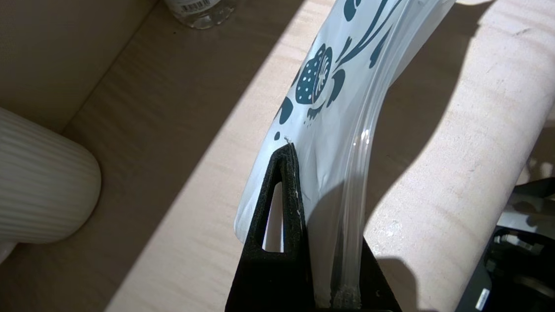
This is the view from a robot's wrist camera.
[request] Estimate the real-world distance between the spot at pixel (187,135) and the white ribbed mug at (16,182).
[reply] 12.2 centimetres
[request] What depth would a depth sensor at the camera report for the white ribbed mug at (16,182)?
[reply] 20.3 centimetres
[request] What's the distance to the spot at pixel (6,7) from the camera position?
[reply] 23.4 centimetres
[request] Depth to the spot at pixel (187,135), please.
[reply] 27.3 centimetres
